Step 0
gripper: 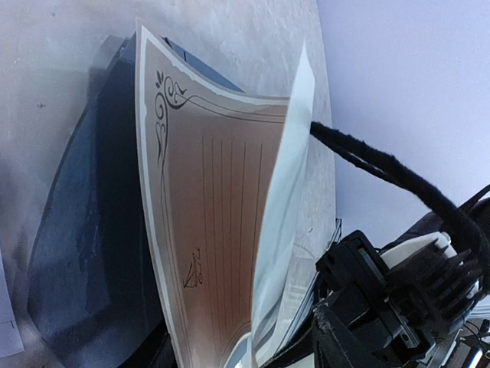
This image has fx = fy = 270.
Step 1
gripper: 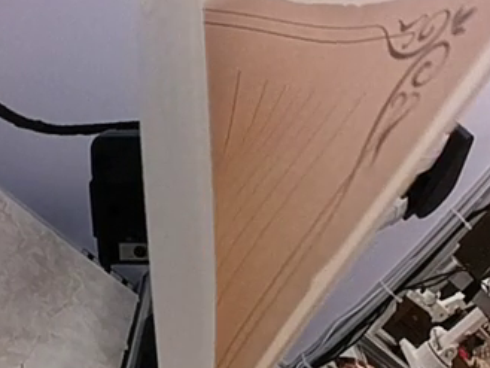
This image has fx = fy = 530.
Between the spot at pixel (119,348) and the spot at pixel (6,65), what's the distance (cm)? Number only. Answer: 39.8
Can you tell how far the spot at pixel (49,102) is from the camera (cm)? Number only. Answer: 66.4
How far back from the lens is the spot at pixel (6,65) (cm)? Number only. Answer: 64.5
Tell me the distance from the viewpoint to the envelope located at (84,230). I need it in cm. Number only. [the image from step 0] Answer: 9.0
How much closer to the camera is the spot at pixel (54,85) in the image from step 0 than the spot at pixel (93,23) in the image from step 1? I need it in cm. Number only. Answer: 56.0
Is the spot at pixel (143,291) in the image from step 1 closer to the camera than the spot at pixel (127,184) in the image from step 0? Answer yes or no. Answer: no
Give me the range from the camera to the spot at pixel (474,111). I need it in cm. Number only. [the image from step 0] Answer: 47.7
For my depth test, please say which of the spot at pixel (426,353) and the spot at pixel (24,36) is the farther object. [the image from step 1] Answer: spot at pixel (426,353)
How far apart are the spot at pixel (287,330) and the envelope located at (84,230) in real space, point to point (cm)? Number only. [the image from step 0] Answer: 30.8
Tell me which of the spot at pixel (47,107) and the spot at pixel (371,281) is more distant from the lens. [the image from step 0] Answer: spot at pixel (371,281)
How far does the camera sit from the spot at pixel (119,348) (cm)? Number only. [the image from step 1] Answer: 55.4
